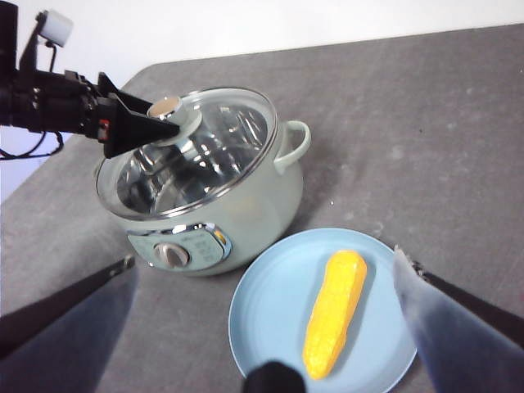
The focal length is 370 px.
Please report the left/right offset of the stubby yellow cob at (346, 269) from the gripper.
81 mm right, approximately.

Please estimate how far the blue plate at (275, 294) lies ahead of the gripper tips along its pointing axis.
242 mm.

how far left right up down to get on the blue plate
You'd go 9 mm right and 189 mm down.

How far away from the viewer does the stubby yellow cob sit?
About 380 mm from the camera.

